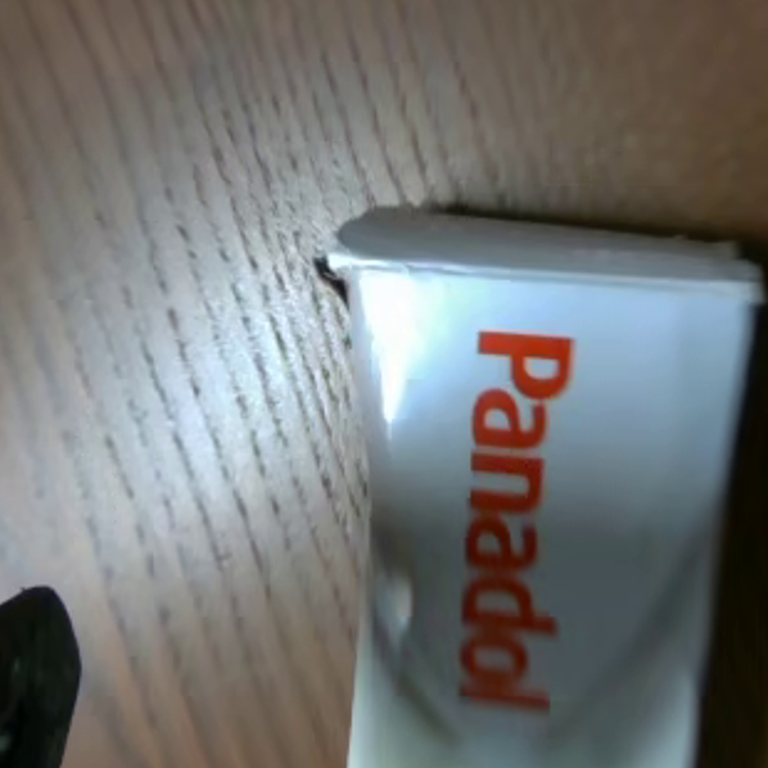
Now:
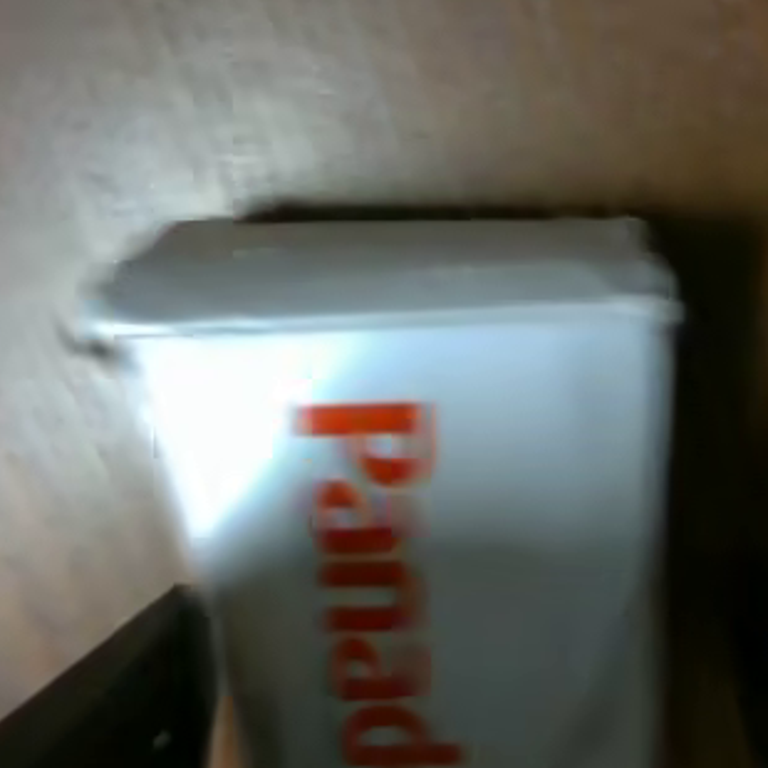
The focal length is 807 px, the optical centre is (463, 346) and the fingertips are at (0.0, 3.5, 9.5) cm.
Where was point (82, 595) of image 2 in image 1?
[214, 562]
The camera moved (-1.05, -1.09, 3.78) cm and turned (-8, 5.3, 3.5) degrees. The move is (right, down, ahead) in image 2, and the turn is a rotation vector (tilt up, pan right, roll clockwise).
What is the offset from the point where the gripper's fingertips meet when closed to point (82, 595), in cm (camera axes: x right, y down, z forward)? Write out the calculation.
Match in image 1: (214, 562)
Lens distortion: small
With the camera's turn undone = (214, 562) rotated by (8, -5.3, -3.5) degrees = (149, 467)
Disparity in y = 467 - 595 = -128 px
Pixels from centre = 467 - 346 = 121 px
Depth = (focal length · move down - pixels from centre · move ahead) / disparity = (807 · (-1.09) - 121 · 3.78) / (-128) = (-879.63 - 457.38) / (-128) = -1337.01 / (-128) = 10.4 cm
Right of the camera = (x - centre x) · depth / focal length = (82 - 463) · 10.4 / 807 = -4.9 cm
Down from the camera = (y - centre y) · depth / focal length = (595 - 346) · 10.4 / 807 = 3.2 cm
From the fingertips = (right, down, depth) - fingertips = (-4.9, 3.2, 10.4) - (0.0, 3.5, 9.5) = (-4.9, -0.3, 0.9) cm
If I closed now, would that point be between the fingertips? maybe
